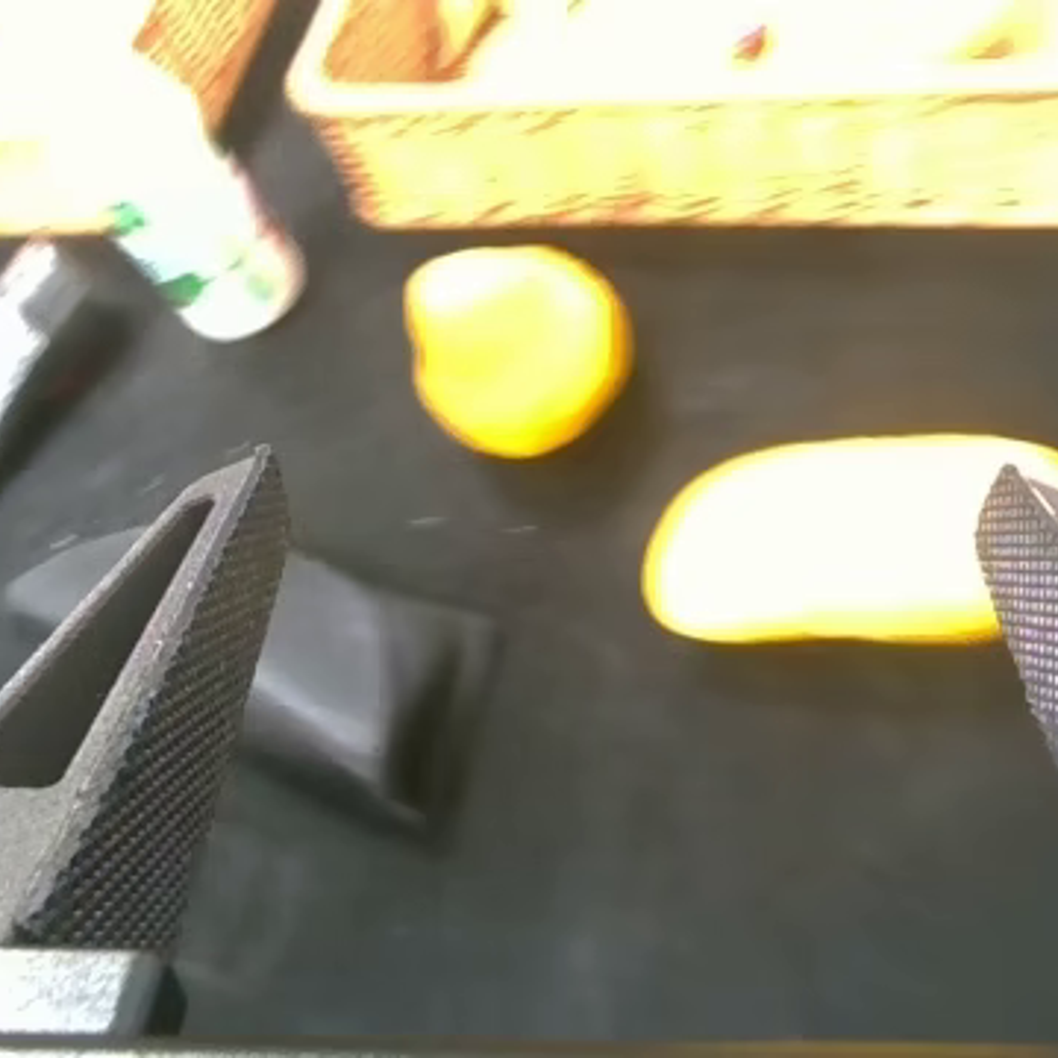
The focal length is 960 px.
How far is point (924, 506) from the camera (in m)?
0.256
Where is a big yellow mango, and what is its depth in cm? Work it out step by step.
Location: (812, 542)
Edges: (871, 439), (871, 639)
Size in the image = 639 - 439 = 200 px
Physical size: about 5.7 cm
Depth = focal length * physical size / size in the image = 960 * 5.7 / 200 = 27.4 cm
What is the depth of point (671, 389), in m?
0.348
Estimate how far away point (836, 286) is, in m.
0.348
